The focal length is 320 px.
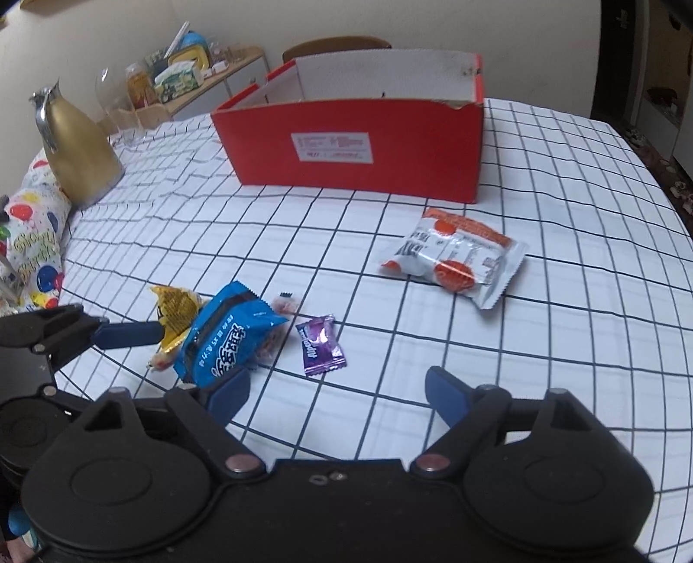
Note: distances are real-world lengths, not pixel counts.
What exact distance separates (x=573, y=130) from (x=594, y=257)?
288 millimetres

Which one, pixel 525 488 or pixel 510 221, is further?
pixel 510 221

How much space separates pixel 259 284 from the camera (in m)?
0.275

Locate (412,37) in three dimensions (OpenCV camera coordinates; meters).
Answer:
(0.254, -0.905, 0.840)

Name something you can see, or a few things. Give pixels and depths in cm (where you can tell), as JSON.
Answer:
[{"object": "balloon-print bag", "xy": [35, 243]}, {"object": "gold jug", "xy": [78, 147]}, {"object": "yellow wrapper", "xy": [176, 316], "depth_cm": 23.4}, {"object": "purple candy", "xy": [322, 345], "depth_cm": 22.1}, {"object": "white grid-pattern cloth", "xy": [563, 347], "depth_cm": 18.8}, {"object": "open red box", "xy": [355, 143], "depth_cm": 27.5}]

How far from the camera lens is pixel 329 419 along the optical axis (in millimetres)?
195

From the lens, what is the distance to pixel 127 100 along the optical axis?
26.18 inches

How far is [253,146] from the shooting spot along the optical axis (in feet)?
1.040

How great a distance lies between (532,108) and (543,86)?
29.09 inches

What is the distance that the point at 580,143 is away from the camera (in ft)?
1.091

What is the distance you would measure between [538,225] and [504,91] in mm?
1031

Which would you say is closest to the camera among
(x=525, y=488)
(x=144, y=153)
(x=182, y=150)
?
(x=525, y=488)

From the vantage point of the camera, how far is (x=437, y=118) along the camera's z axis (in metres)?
0.223

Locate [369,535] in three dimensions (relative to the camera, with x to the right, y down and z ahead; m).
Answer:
(0.005, 0.037, 0.040)

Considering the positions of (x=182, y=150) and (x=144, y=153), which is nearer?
(x=182, y=150)

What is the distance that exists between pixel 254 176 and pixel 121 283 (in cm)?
20.7

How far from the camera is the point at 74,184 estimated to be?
455 millimetres

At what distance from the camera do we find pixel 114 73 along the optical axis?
2.031 ft
